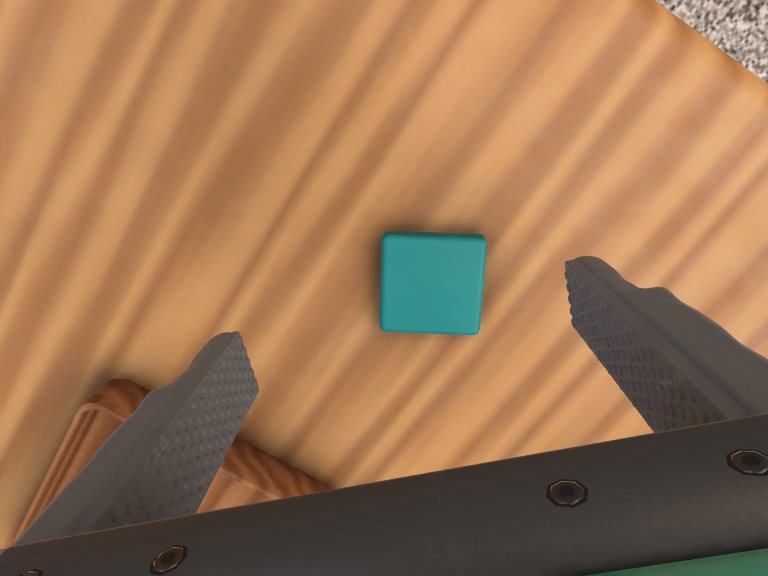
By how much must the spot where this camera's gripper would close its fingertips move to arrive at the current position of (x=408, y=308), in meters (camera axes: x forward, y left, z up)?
(0.070, -0.005, 0.004)

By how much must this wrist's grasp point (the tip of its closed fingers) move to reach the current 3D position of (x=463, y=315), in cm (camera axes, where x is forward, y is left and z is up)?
(7.0, -3.0, 0.1)

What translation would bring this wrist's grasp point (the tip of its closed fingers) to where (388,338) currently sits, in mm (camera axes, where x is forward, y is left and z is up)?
(88, 5, -12)

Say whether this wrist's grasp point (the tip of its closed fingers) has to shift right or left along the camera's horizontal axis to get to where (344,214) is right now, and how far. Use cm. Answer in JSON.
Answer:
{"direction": "left", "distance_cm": 2.5}

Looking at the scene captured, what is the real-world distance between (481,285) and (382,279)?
4.6 cm

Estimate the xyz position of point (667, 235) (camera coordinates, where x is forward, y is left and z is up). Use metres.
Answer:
(0.251, -0.131, 0.024)

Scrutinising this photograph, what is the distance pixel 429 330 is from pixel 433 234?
0.05m

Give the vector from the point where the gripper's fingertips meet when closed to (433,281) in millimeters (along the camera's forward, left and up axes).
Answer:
(65, -16, 17)

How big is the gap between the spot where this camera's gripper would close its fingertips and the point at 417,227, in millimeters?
82

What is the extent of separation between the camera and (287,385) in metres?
0.28

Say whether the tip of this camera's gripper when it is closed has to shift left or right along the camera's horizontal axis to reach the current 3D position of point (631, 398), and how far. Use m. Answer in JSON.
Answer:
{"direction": "right", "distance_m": 0.053}

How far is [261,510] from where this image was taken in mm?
74

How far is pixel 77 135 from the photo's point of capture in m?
0.25

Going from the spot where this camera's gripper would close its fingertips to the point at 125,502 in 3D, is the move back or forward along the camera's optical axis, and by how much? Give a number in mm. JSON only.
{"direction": "back", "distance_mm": 75}

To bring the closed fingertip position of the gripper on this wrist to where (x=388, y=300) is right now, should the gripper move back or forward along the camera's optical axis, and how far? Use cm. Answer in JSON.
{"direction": "forward", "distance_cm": 6.9}

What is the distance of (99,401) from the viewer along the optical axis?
10.21 inches

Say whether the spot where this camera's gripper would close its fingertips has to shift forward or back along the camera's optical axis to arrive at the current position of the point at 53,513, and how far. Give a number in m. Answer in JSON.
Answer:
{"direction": "back", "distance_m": 0.080}

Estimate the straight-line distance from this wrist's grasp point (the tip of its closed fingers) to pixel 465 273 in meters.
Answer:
0.07

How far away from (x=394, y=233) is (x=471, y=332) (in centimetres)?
6.0

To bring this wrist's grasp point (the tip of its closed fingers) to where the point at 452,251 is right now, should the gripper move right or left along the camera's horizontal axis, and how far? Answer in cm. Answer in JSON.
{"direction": "right", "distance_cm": 2.4}
